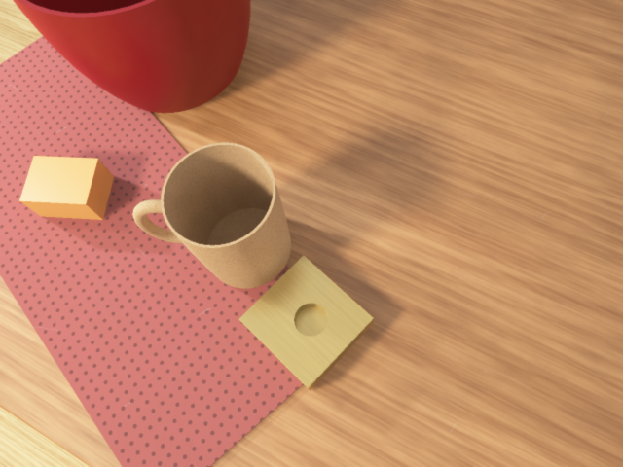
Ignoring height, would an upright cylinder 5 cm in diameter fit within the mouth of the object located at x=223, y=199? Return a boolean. True
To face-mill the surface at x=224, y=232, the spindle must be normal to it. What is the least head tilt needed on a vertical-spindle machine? 0 deg
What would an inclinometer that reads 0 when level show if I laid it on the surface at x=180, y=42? 86 deg
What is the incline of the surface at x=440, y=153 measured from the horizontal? 0 deg
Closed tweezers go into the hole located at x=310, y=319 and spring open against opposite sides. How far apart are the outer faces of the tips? 3 cm
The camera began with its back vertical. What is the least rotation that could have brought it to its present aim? 68 deg
